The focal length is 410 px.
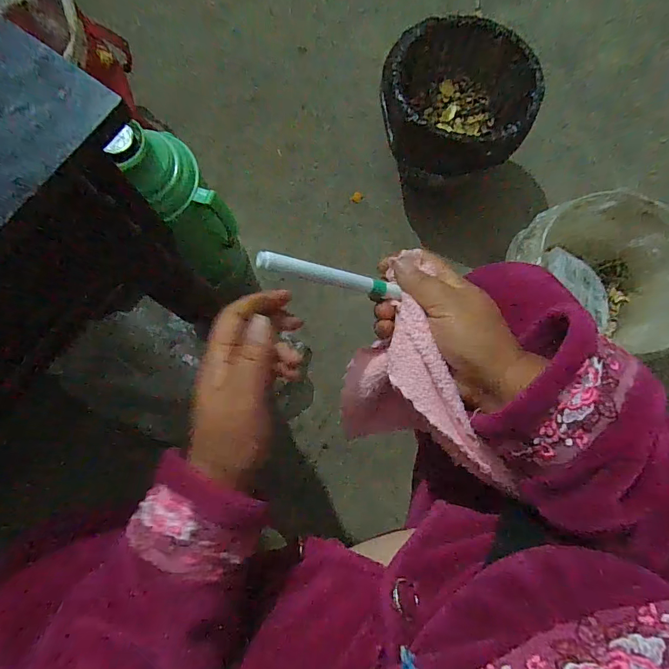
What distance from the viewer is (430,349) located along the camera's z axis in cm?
29.1

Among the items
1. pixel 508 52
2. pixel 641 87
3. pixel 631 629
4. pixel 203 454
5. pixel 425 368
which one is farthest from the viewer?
pixel 641 87

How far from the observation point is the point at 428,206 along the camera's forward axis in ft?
2.907

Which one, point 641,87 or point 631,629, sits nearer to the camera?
point 631,629

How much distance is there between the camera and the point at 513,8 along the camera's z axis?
99.9 cm

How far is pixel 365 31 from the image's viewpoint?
0.904 metres

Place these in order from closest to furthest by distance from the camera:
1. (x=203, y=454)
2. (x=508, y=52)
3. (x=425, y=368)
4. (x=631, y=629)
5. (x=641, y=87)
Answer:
(x=631, y=629), (x=203, y=454), (x=425, y=368), (x=508, y=52), (x=641, y=87)

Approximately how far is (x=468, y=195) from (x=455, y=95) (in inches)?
7.63

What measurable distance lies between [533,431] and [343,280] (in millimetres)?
160

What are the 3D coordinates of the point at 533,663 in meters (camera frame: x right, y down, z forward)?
(0.082, 0.135, 0.168)

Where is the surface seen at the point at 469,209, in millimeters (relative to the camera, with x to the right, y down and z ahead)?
(291, -267, 874)

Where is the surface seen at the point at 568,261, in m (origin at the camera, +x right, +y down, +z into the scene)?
(0.388, -0.121, 0.674)

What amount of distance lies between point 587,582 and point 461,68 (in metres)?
0.876

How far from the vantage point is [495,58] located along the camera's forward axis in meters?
0.771

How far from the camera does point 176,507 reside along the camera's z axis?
9.91 inches

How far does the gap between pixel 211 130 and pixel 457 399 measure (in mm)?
906

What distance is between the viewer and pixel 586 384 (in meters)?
0.249

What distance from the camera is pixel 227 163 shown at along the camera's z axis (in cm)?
92.5

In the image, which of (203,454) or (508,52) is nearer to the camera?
(203,454)

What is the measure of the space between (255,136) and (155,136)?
453 mm

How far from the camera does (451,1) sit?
97.7cm

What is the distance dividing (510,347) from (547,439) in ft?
0.212

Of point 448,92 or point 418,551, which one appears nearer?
point 418,551
